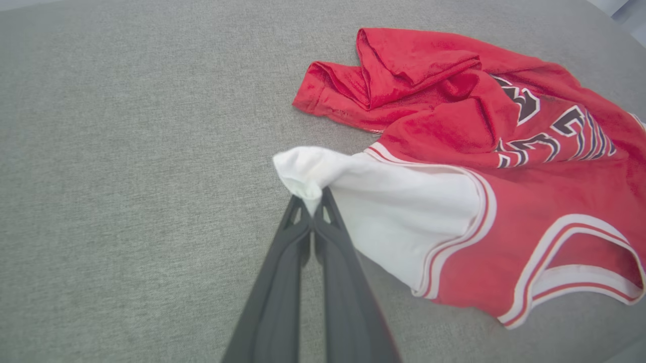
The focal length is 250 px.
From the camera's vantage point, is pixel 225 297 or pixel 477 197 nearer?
pixel 477 197

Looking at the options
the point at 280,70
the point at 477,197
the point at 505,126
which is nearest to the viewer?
the point at 477,197

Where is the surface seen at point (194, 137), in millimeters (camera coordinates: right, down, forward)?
(-103, -30, 198)

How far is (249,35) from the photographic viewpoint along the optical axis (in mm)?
259

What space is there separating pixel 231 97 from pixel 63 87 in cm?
15.6

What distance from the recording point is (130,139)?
19.3 centimetres

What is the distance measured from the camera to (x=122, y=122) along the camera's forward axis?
20.0 centimetres

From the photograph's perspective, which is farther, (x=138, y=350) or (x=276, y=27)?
(x=276, y=27)

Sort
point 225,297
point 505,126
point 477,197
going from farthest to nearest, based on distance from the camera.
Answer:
point 505,126 → point 225,297 → point 477,197

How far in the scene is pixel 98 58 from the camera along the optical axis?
230 mm

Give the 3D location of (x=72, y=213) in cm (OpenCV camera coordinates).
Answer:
(-17.6, 2.8, 16.7)

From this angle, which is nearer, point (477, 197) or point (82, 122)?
point (477, 197)

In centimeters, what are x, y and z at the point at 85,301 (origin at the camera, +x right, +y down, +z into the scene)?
(-14.9, 8.1, 14.7)

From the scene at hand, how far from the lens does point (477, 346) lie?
0.168m

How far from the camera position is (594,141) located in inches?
7.35

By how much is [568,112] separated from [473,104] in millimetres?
80

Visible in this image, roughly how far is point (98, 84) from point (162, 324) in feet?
0.705

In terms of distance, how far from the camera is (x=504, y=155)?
180 mm

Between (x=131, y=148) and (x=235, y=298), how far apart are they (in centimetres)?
14.1

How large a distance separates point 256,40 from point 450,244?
25.7 cm

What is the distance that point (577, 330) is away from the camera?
17.4cm

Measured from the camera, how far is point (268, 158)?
0.197 m

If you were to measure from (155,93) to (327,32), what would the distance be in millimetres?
186
